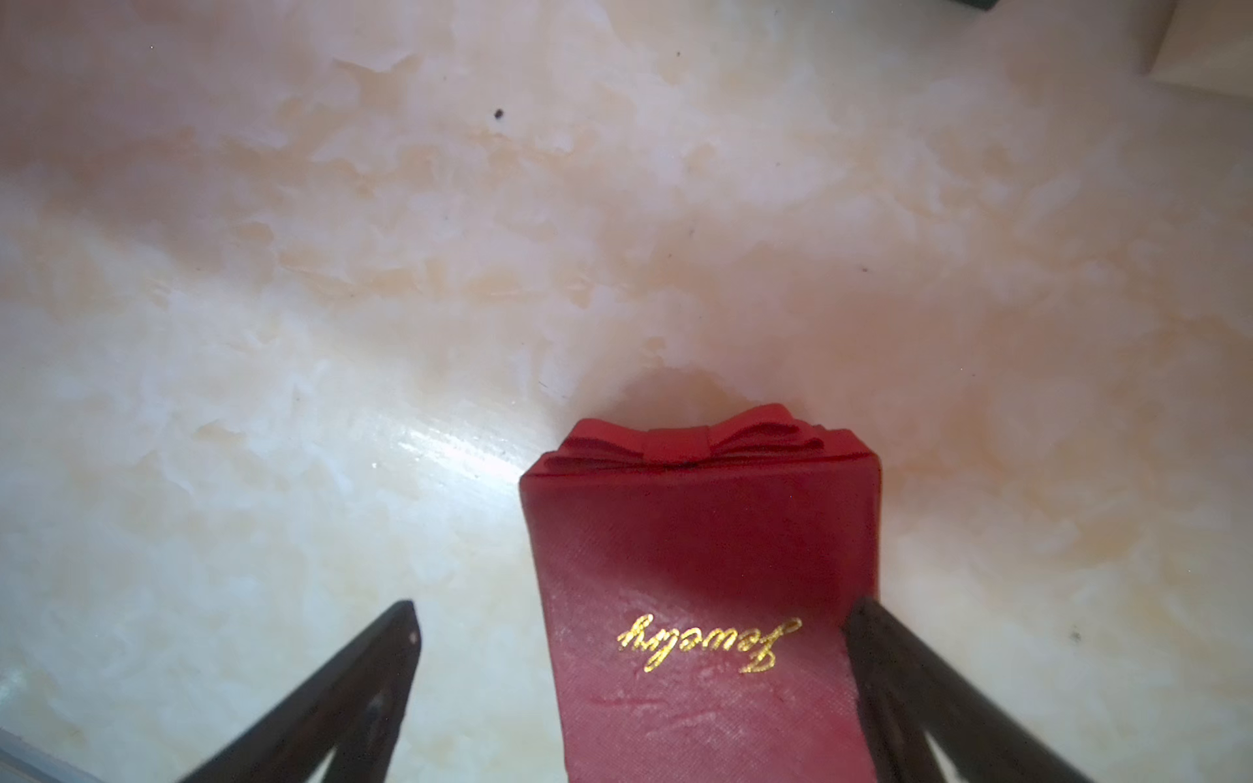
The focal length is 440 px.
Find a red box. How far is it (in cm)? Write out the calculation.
Location: (707, 534)
Edge pixels: (541, 594), (874, 594)
Size in the image = 874 − 541 = 333 px
Actual size ≈ 7.6 cm
Distance from the camera = focal length × actual size ÷ size in the image = 440 × 7.6 ÷ 333 = 10.0 cm
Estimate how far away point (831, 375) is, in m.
0.132
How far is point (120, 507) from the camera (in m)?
0.168
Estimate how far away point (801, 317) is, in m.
0.130
